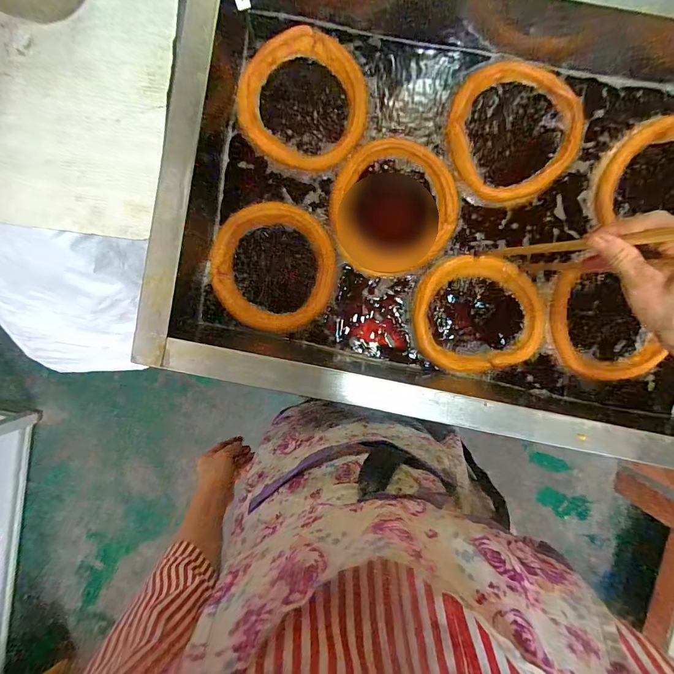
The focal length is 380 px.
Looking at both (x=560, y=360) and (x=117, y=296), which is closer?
(x=560, y=360)

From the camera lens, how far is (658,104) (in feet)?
1.81

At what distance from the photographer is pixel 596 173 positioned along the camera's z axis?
55.2 cm

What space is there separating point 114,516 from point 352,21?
1.70m

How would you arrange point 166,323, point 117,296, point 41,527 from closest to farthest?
point 166,323 → point 117,296 → point 41,527

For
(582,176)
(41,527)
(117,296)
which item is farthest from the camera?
(41,527)

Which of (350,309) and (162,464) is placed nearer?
(350,309)

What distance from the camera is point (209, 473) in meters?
0.55

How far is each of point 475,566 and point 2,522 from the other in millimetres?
1829

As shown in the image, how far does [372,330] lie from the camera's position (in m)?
0.58

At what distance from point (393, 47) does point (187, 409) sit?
4.096ft

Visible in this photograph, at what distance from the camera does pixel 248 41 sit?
0.55 meters

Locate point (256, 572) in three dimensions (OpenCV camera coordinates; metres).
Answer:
(-0.046, 0.135, 0.215)

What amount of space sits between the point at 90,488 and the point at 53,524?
0.532ft

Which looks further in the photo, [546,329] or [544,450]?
[544,450]

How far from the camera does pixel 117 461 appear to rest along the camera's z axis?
54.68 inches

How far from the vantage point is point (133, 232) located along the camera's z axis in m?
0.52

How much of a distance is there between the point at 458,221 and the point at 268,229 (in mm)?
288

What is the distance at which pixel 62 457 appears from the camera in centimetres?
135.2

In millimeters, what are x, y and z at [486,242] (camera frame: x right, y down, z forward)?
(226, -142, 568)

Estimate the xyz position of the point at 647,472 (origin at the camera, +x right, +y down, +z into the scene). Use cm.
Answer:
(100.6, 43.8, 121.6)

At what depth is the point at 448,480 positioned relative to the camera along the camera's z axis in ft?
1.27

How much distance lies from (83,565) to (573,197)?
6.080ft
